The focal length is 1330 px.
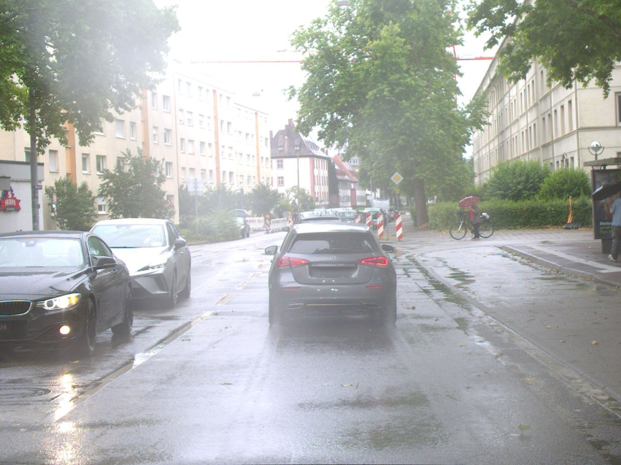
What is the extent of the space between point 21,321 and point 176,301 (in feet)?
26.9

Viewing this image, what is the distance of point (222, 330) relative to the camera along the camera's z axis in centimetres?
1733

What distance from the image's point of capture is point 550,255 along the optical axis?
35.4 m

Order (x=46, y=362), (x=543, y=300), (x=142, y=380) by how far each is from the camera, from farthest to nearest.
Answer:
(x=543, y=300) → (x=46, y=362) → (x=142, y=380)

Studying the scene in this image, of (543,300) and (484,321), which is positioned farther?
(543,300)

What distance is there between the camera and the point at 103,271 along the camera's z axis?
14.4 meters

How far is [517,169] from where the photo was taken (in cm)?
6525

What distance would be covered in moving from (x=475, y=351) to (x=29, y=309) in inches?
194

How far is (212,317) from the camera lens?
19.9 m

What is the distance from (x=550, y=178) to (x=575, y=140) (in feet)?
37.2

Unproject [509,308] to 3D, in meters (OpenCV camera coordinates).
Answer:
(3.11, 1.18, 20.72)

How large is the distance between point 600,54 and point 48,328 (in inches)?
1140

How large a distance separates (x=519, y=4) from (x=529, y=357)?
18831 mm

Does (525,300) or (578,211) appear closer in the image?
(525,300)

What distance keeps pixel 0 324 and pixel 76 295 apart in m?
0.88

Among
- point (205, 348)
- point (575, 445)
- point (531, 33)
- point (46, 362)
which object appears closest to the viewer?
point (575, 445)

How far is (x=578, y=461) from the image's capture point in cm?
819

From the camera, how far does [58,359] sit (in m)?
14.3

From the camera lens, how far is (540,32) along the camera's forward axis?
36.5 metres

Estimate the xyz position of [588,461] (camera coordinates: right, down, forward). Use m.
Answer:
(1.72, 1.41, 8.22)

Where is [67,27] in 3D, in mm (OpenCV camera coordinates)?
(-8992, -7535, 49337)

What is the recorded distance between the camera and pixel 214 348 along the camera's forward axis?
15.2 metres

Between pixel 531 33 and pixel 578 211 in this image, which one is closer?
pixel 531 33
